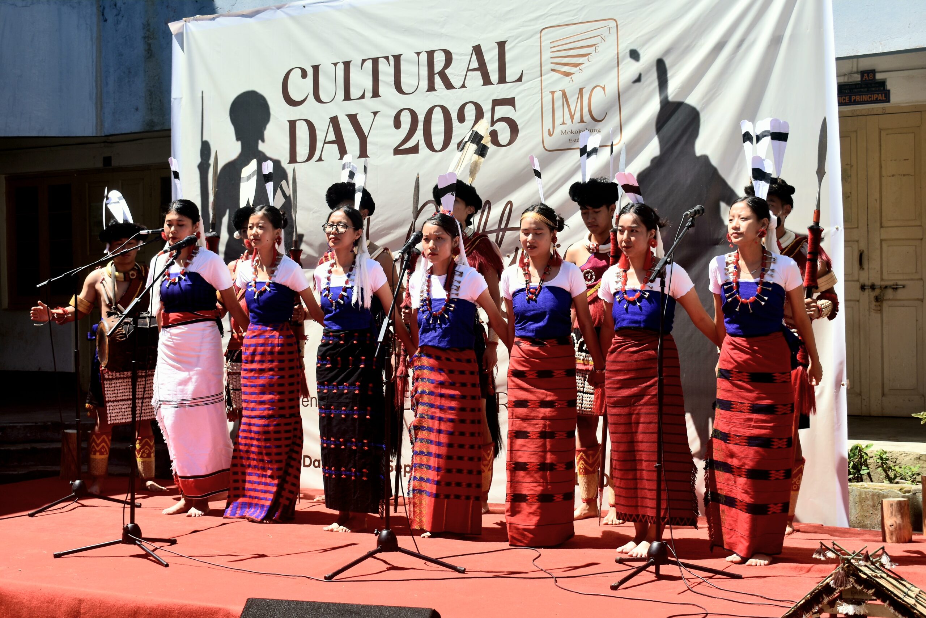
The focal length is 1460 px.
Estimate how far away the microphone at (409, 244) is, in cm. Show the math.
Opposite edges: (421, 230), (401, 257)
Actual size across the line of sight ≈ 15.0 cm
Size in pixels = √((421 − 401)² + (257 − 230)²) = 34 px
Distance = focal length × actual size / size in pixels = 1460 × 15.0 / 34 = 644.1 cm
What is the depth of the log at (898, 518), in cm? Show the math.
Opposite edges: (896, 498), (896, 543)
Actual size across the line of sight ≈ 20.8 cm
Size in pixels = 543 − 498 = 45 px
Distance = focal length × actual size / size in pixels = 1460 × 20.8 / 45 = 674.8 cm
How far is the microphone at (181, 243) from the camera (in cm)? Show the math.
Opposite edges: (164, 252), (198, 237)
Actual size across the line of sight ≈ 16.4 cm
Size in pixels = √((198 − 164)² + (252 − 237)²) = 37 px
Distance = focal length × actual size / size in pixels = 1460 × 16.4 / 37 = 647.1 cm
